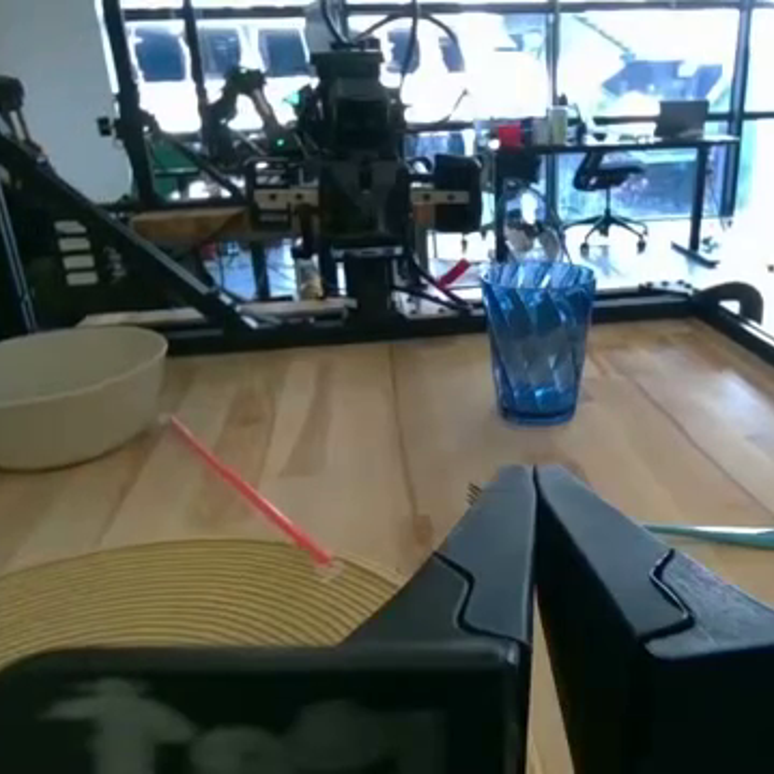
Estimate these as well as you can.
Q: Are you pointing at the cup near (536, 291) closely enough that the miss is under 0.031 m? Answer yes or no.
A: No
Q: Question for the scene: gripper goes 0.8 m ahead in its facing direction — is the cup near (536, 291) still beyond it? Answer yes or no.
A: No
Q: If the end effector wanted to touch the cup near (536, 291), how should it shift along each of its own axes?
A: Right by 0.031 m, then down by 0.063 m, then forward by 0.409 m
